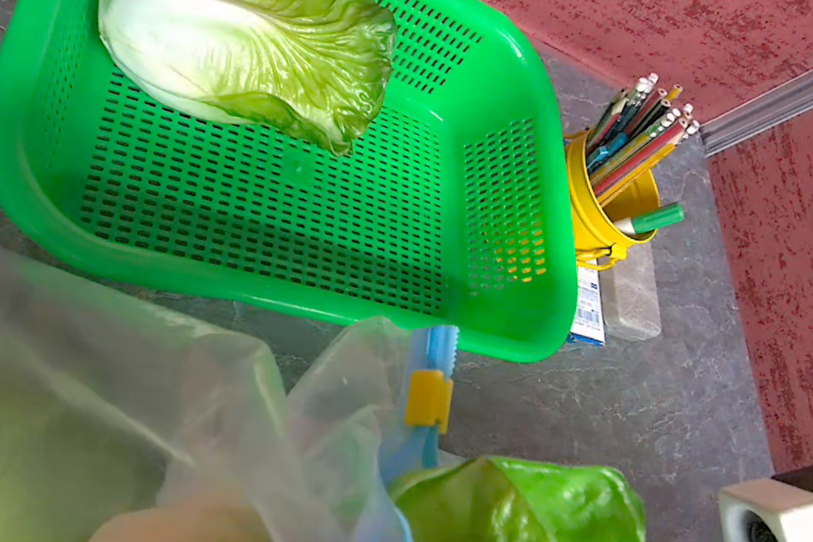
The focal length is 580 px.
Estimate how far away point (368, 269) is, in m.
0.442
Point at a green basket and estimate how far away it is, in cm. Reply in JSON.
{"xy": [423, 232], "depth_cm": 48.5}
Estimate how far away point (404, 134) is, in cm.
50.6
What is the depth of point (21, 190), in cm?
24.6
